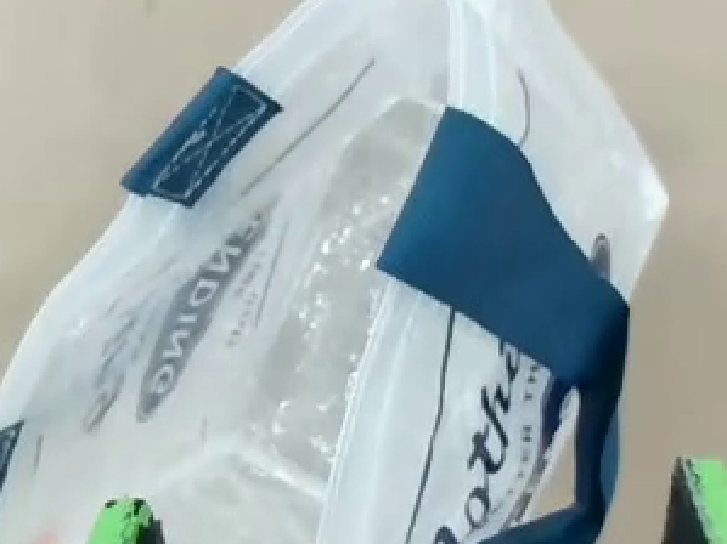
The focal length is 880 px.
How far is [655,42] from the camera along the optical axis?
1.445 ft

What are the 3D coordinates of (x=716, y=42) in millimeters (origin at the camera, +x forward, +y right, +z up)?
(432, 186, 122)

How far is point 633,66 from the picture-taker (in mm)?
443

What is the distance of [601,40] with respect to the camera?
1.475 ft

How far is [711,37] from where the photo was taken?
0.433 m

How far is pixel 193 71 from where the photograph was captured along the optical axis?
1.623 feet

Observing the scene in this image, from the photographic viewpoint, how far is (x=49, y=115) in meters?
0.517

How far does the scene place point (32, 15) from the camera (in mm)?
525

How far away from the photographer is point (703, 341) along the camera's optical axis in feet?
1.397

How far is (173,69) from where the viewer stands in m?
0.497
